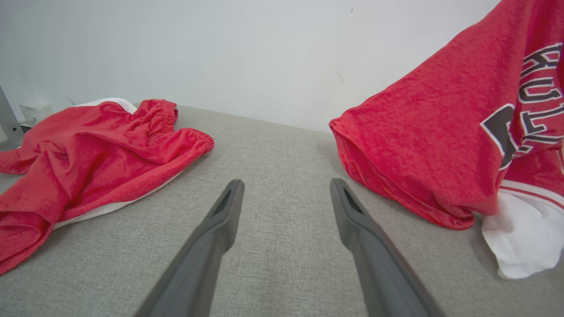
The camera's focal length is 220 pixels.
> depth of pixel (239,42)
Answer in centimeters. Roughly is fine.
about 62 cm
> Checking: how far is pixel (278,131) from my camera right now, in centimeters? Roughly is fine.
about 40 cm
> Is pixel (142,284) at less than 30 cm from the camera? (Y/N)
Y
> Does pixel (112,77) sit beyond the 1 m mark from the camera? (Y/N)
N
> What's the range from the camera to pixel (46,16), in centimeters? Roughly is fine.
about 62 cm
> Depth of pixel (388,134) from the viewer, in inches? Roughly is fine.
about 10 in
